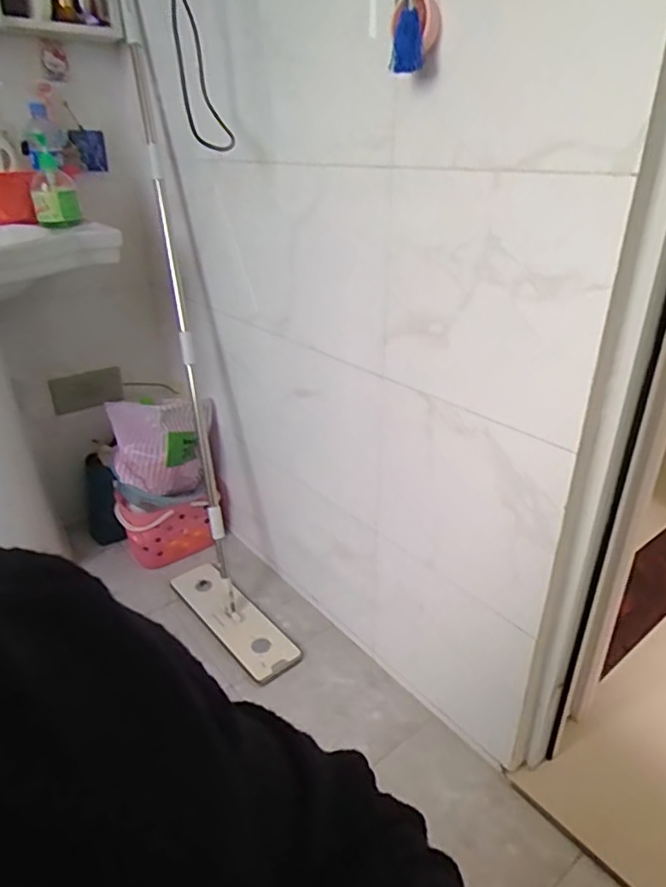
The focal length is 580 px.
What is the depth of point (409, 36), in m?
0.66
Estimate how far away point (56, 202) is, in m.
1.06
